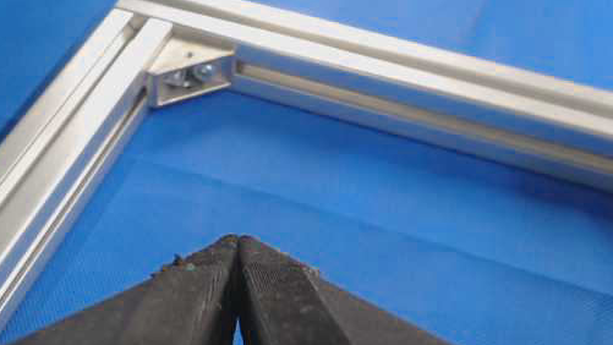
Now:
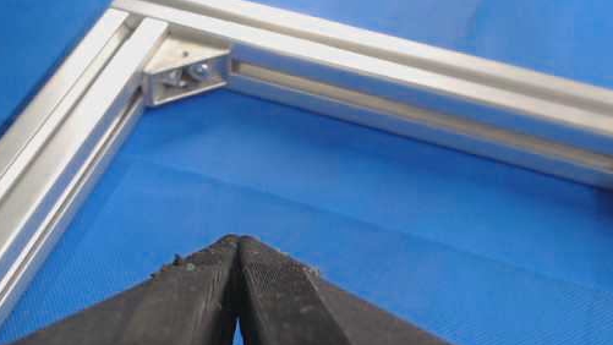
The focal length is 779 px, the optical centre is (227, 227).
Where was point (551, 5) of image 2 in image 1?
[552, 6]
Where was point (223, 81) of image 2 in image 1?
[227, 82]
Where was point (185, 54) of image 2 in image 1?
[189, 55]
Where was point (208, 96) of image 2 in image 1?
[212, 96]
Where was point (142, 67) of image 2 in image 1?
[147, 68]
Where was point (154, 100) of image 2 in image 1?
[158, 101]
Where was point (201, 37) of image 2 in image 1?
[203, 37]
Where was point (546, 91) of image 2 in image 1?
[547, 93]
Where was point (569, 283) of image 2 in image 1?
[569, 284]
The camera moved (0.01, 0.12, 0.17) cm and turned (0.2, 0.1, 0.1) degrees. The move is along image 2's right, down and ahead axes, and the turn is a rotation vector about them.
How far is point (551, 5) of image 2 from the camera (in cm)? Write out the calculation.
Same point in image 1: (552, 6)
Lens distortion: small
Corrected for the turn = (552, 6) rotated by (-0.2, -0.1, -0.1) degrees = (550, 9)
Disparity in y = 9 - 5 = 4 px, too small to triangulate
Estimated depth: about 41.1 cm
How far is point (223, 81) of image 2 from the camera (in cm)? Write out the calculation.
Same point in image 1: (227, 82)
Lens distortion: small
Corrected for the turn = (227, 82) rotated by (-0.2, -0.1, -0.1) degrees = (225, 85)
Disparity in y = 85 - 81 = 4 px, too small to triangulate
Estimated depth: about 34.5 cm
